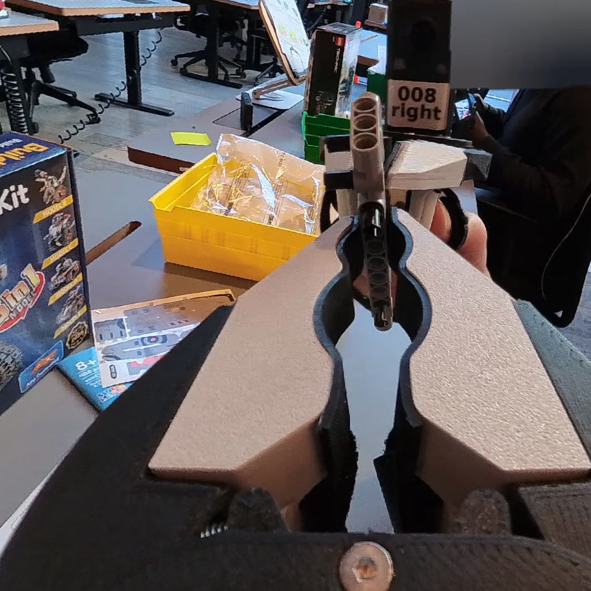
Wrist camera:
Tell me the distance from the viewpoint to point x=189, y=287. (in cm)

approximately 66 centimetres

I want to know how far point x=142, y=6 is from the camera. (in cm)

approximately 263 centimetres

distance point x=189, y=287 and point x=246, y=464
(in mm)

approximately 604 millimetres

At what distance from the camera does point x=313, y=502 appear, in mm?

approximately 404 millimetres

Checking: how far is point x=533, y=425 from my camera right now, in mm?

approximately 66 millimetres

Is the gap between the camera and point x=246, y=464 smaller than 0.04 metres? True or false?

false

